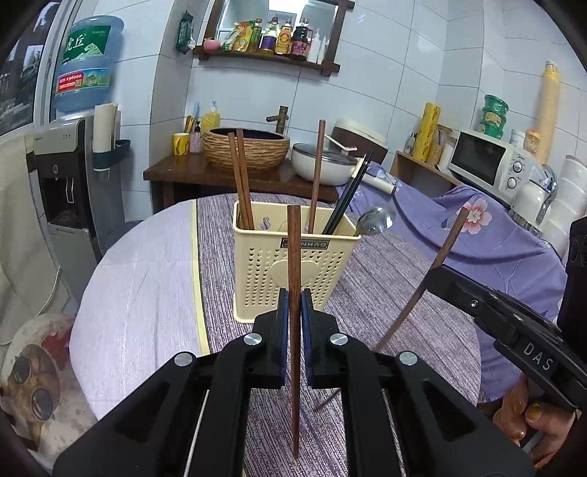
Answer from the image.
**Question:** which of the surface at <196, 219> and the surface at <326, 126> does the camera see from farther away
Options: the surface at <196, 219> | the surface at <326, 126>
**Answer:** the surface at <326, 126>

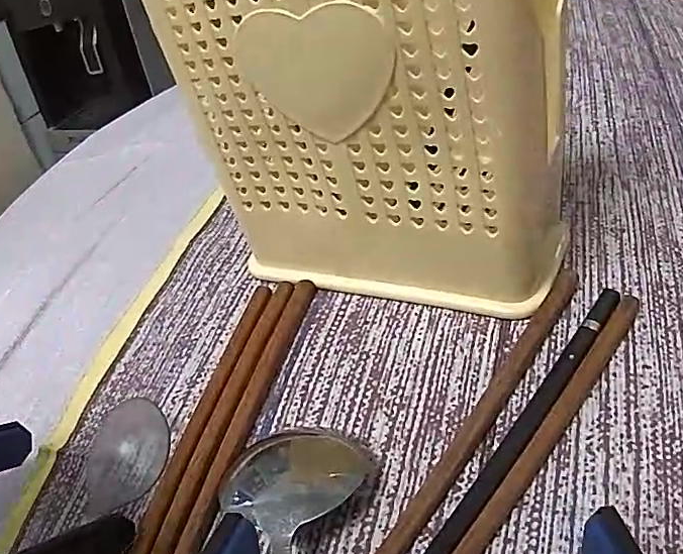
**Question:** which of the surface at <593, 105> and the surface at <502, 85> does the camera see from farther away
Options: the surface at <502, 85> | the surface at <593, 105>
**Answer:** the surface at <593, 105>

